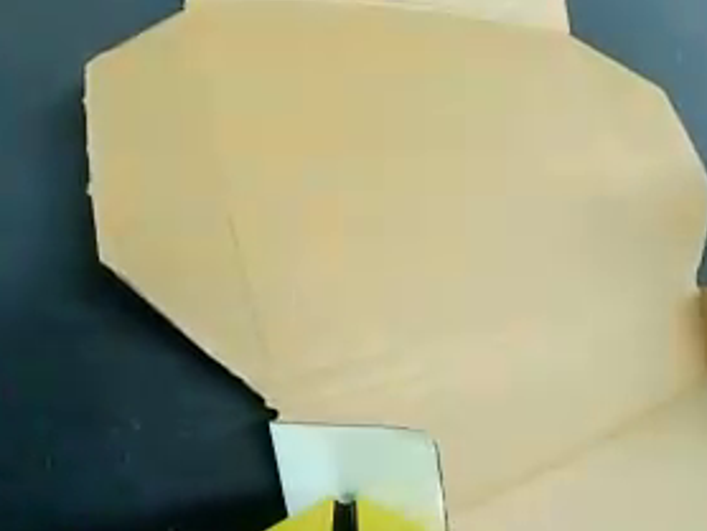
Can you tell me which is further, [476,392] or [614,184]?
[614,184]

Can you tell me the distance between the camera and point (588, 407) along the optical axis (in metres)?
0.161

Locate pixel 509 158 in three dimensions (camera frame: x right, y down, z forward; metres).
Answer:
(0.056, -0.039, 0.184)

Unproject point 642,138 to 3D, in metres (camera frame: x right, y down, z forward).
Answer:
(0.135, -0.062, 0.222)

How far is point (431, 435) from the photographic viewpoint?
0.137 meters

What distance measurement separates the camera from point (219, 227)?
13.4cm

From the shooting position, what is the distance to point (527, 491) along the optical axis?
143 millimetres

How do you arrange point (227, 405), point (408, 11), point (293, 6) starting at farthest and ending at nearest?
point (408, 11) → point (293, 6) → point (227, 405)

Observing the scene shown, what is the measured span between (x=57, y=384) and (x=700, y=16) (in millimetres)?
511

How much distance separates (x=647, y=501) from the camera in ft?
0.519

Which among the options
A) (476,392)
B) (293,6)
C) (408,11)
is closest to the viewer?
(476,392)

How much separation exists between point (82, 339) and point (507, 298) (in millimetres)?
122

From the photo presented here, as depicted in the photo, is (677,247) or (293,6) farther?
(677,247)

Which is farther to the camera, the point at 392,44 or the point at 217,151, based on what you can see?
the point at 392,44

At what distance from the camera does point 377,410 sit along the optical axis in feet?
0.441

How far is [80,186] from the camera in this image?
5.13 inches

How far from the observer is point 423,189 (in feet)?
0.540

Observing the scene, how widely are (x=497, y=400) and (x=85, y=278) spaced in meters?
0.118

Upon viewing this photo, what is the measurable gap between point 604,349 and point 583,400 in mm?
22

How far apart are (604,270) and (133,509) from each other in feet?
0.560

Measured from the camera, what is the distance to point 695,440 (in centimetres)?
17.7

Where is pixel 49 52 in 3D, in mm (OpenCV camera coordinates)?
(-95, -69, 141)

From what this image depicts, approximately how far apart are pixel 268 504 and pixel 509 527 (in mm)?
71
